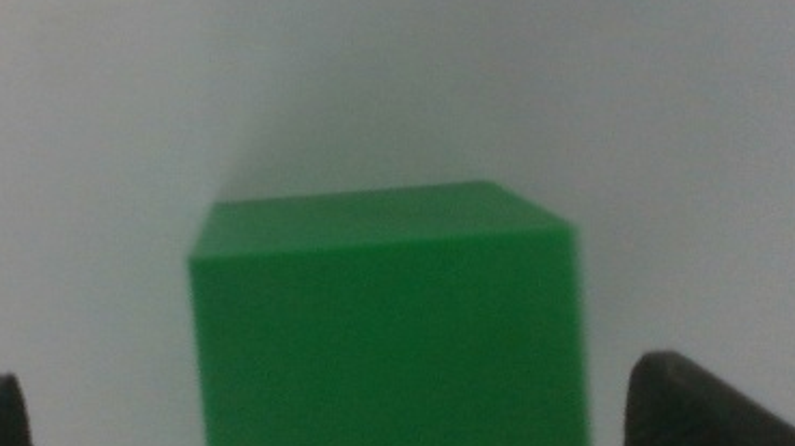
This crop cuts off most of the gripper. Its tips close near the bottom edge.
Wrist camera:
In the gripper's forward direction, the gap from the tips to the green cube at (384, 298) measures 0.02 metres.
